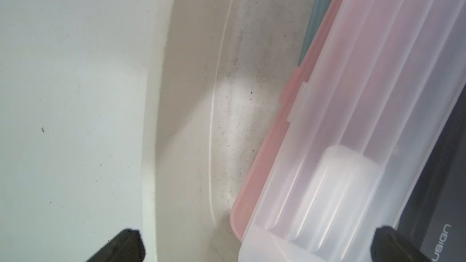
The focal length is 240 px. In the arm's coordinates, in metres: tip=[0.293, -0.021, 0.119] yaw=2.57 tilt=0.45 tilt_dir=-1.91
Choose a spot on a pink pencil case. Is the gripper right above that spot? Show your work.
Pink pencil case: at (246, 201)
Spot straight below the gripper: (269, 188)
Offset right in the image: about -0.015 m
Offset up in the image: about -0.012 m
Image right, in the arm's axes = (cos(yaw), sin(yaw)) = (cos(2.57), sin(2.57)) = (-0.841, 0.541)
Image up, in the arm's axes = (-sin(yaw), cos(yaw)) = (-0.541, -0.841)
Move = offset right * image right + offset up * image up = -0.015 * (-0.841, 0.541) + (-0.012) * (-0.541, -0.841) = (0.019, 0.002) m
Target = tip + move = (0.293, -0.021) + (0.019, 0.002) = (0.312, -0.019) m
Distance to move = sqrt(0.019^2 + 0.002^2) = 0.019 m
Lined up (within 0.02 m)? 0.019 < 0.02, so yes
